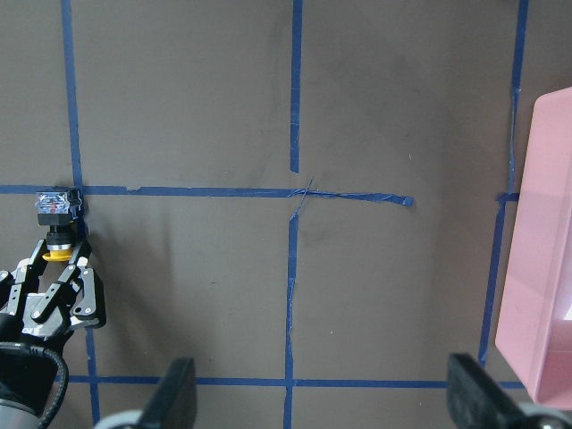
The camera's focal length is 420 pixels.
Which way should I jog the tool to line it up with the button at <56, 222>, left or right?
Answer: Left, that's it.
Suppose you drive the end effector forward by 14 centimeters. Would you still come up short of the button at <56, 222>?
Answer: yes
